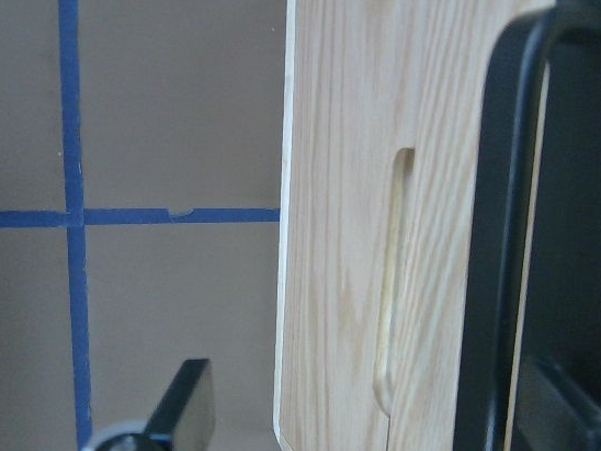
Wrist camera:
How far must the arm move sideways so the gripper is aligned with the handle seen at (495, 261)?
Centering the tool tip on the handle seen at (495, 261) calls for a sideways translation of 0.032m to the right.
Which vertical way does the arm shift, in its camera's picture, to aim straight at the handle seen at (495, 261)?
For pointing at the handle seen at (495, 261), the required shift in the wrist image is up.
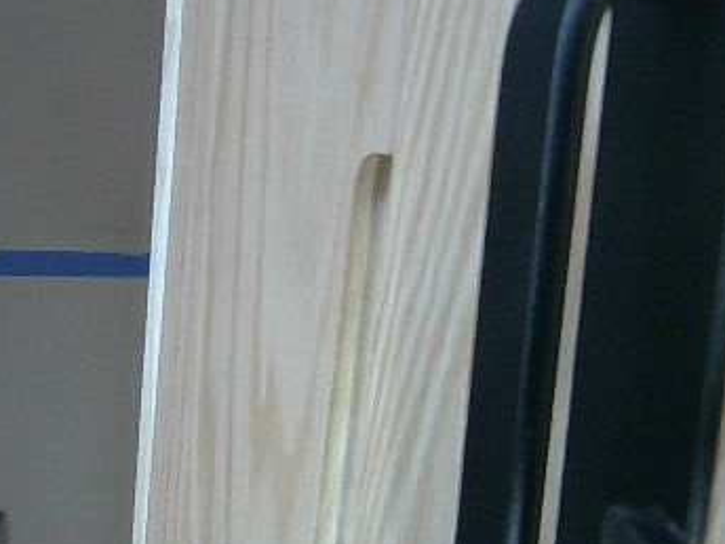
How far must the arm move sideways so the gripper is aligned with the long black handle seen at (523, 429)?
Centering the tool tip on the long black handle seen at (523, 429) calls for a sideways translation of 0.033m to the right.
Which vertical way does the arm shift, in its camera's picture, to aim straight at the long black handle seen at (523, 429)?
For pointing at the long black handle seen at (523, 429), the required shift in the wrist image is up.
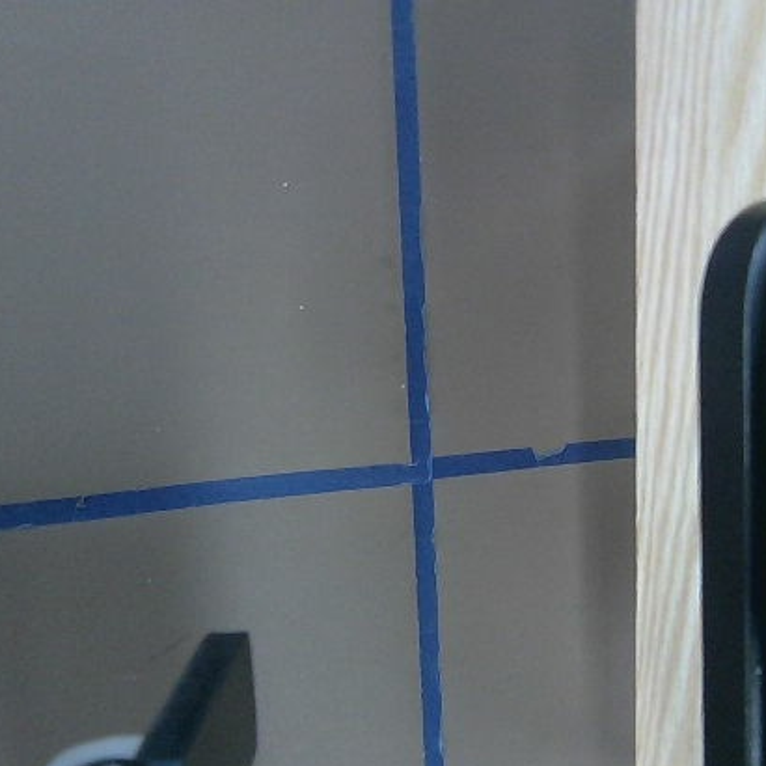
How far must the arm move sideways so the gripper is aligned with the handle bar seen at (740, 560)?
Centering the tool tip on the handle bar seen at (740, 560) calls for a sideways translation of 0.035m to the right.
Which vertical way does the arm shift, in its camera's picture, to aim straight at the handle bar seen at (740, 560)?
For pointing at the handle bar seen at (740, 560), the required shift in the wrist image is up.
